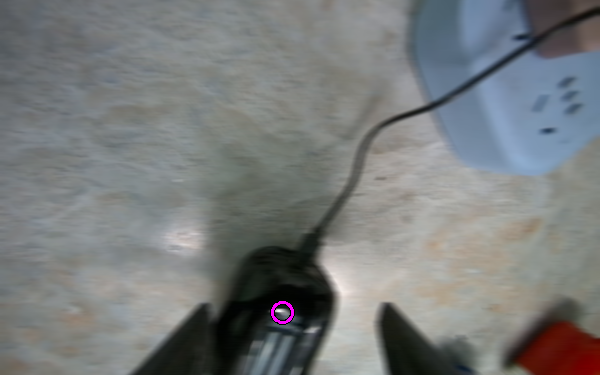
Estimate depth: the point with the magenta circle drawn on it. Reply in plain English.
It's 9 cm away.
